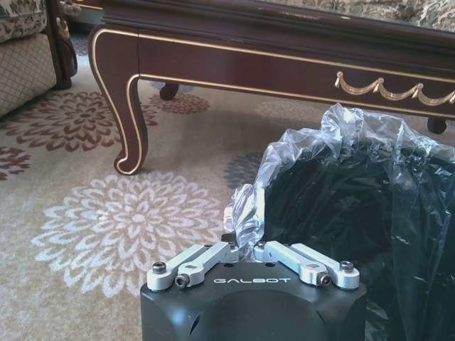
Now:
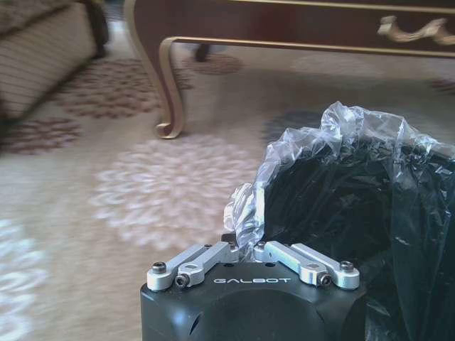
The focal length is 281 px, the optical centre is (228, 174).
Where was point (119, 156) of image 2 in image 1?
[71, 191]
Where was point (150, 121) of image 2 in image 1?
[109, 155]
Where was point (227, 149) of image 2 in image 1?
[189, 187]
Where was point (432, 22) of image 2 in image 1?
[376, 80]
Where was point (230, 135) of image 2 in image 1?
[192, 173]
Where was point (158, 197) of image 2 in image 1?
[110, 236]
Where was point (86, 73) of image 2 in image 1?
[44, 103]
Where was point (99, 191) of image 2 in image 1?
[43, 229]
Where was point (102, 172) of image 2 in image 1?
[50, 209]
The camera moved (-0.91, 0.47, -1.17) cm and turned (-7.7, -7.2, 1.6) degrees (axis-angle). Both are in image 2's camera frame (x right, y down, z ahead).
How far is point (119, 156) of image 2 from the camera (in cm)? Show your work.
Match in image 1: (71, 191)
Lens distortion: small
With the camera's turn undone = (71, 191) rotated by (7.7, 7.2, -1.6) degrees = (115, 157)
Parallax in x = 115 - 119 = -4 px, too small to triangulate
Depth ≈ 83.4 cm
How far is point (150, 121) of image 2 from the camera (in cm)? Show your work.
Match in image 1: (109, 155)
Lens distortion: small
With the camera's turn undone = (109, 155) rotated by (7.7, 7.2, -1.6) degrees = (146, 121)
Parallax in x = 146 - 150 = -4 px, too small to triangulate
Depth ≈ 98.7 cm
